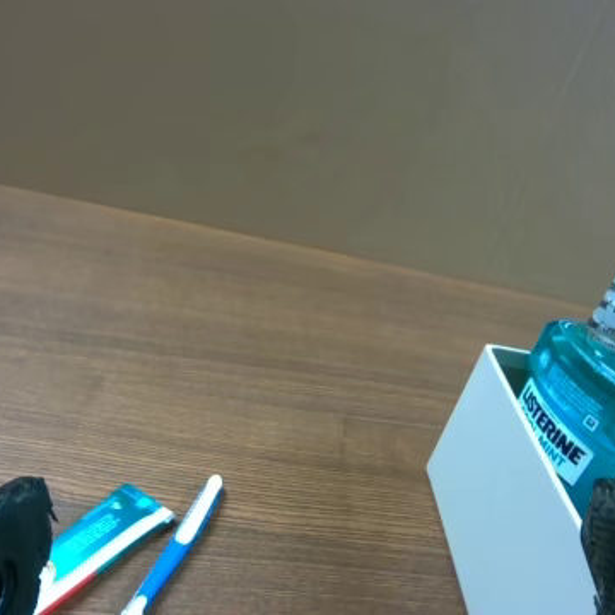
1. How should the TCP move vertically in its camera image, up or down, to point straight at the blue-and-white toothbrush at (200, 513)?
Down, in the camera frame.
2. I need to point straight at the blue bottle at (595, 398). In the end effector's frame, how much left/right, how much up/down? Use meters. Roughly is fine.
The gripper should go 0.13 m right and 0.08 m down.
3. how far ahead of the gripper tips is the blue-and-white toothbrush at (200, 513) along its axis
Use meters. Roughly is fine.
0.13 m more.
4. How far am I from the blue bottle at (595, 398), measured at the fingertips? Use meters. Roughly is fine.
I'd put it at 0.20 m.
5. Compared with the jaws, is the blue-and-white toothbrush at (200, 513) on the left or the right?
The blue-and-white toothbrush at (200, 513)? left.
